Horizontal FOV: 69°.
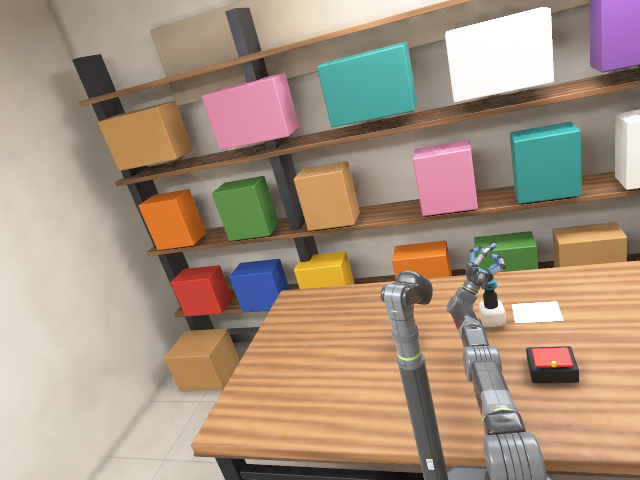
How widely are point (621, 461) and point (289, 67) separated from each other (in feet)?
7.527

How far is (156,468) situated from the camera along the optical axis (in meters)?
2.655

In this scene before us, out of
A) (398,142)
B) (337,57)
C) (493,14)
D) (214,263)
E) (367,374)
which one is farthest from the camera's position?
(214,263)

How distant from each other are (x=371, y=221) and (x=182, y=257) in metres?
1.459

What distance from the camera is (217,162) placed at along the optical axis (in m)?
2.634

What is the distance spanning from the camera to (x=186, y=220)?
9.364 ft

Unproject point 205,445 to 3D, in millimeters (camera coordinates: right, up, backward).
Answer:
(-403, -724, -1625)

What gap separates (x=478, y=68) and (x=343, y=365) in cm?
141.1

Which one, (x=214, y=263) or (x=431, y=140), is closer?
(x=431, y=140)

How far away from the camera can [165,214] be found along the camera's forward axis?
9.321 ft

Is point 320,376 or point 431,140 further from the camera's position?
point 431,140

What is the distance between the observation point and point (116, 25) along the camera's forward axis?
2.779m

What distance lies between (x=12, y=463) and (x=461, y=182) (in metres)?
2.632

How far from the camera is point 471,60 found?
203.2cm

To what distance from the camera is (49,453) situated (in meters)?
2.481

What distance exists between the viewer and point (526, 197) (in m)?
2.252

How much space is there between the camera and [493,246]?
5.401 feet

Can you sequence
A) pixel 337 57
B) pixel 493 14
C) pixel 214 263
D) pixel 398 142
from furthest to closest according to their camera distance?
1. pixel 214 263
2. pixel 398 142
3. pixel 337 57
4. pixel 493 14

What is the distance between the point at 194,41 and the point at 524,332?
7.575ft

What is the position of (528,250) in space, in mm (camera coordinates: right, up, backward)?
(1072, -54, -2371)

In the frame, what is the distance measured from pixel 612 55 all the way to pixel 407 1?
38.22 inches

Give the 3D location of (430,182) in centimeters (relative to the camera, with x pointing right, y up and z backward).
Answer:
(56.0, 29.1, -233.7)

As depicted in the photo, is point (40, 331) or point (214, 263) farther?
point (214, 263)
